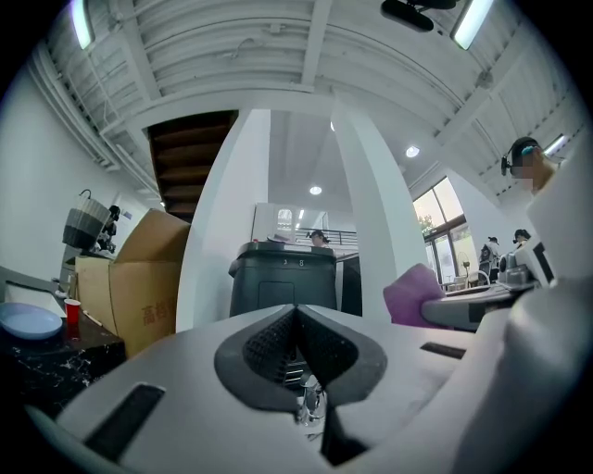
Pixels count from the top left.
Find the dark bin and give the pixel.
[283, 281]
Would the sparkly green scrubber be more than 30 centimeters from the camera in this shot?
This image doesn't seem to have a sparkly green scrubber in it.
